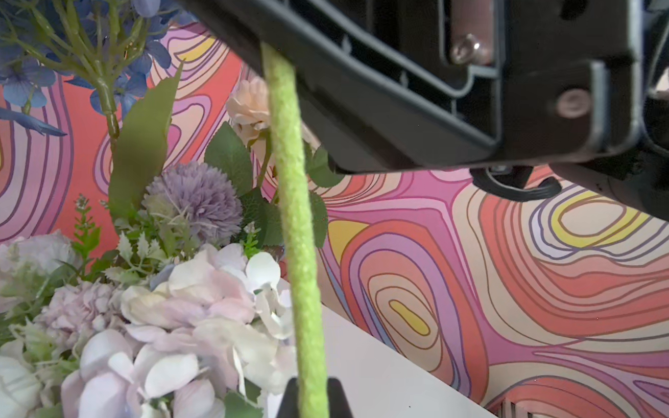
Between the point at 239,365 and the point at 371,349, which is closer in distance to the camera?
the point at 239,365

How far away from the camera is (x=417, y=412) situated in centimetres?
56.8

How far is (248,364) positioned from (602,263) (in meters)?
0.623

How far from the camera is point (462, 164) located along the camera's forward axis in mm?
97

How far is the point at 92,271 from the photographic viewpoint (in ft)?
0.578

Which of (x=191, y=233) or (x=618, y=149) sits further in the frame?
(x=191, y=233)

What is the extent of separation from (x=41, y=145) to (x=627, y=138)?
2.112ft

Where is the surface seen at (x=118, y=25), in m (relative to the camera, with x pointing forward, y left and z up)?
(0.178, 0.118, 0.093)

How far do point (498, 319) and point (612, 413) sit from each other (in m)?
0.211

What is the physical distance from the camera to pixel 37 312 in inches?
6.10

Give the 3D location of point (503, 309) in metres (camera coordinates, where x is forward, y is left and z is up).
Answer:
(0.643, -0.301, -0.169)

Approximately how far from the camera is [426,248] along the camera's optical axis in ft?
2.241

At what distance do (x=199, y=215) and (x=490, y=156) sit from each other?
0.158 meters

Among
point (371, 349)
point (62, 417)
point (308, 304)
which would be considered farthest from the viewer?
point (371, 349)

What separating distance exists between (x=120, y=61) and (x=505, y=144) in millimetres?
210

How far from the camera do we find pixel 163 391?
128 millimetres

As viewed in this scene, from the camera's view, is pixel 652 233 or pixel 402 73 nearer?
pixel 402 73

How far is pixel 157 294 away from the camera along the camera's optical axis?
147 mm

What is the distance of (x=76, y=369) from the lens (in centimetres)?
13.0

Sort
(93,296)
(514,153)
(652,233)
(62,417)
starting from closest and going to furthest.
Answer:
(514,153)
(62,417)
(93,296)
(652,233)

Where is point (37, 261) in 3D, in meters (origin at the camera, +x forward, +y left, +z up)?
(0.168, 0.155, -0.026)

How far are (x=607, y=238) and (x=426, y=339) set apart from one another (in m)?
0.349

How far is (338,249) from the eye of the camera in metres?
0.766
